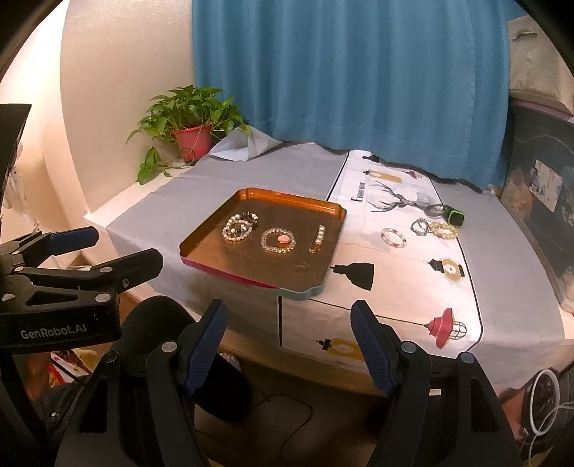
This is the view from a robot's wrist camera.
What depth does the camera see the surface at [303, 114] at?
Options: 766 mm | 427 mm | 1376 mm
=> 766 mm
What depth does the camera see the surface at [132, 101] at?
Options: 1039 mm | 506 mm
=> 506 mm
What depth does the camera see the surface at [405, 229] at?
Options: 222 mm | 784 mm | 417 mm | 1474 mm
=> 417 mm
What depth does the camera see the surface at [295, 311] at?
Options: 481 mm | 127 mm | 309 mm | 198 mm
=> 309 mm
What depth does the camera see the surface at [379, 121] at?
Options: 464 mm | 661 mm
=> 661 mm
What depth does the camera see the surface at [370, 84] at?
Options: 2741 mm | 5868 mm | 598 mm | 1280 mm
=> 598 mm
